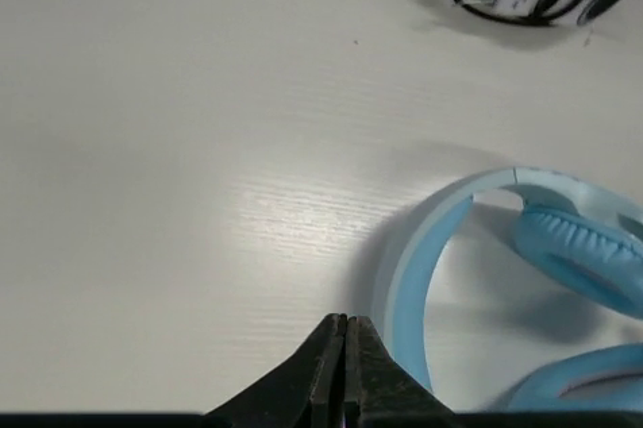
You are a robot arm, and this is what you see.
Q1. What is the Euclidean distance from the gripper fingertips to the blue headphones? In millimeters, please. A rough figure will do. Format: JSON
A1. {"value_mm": 206}

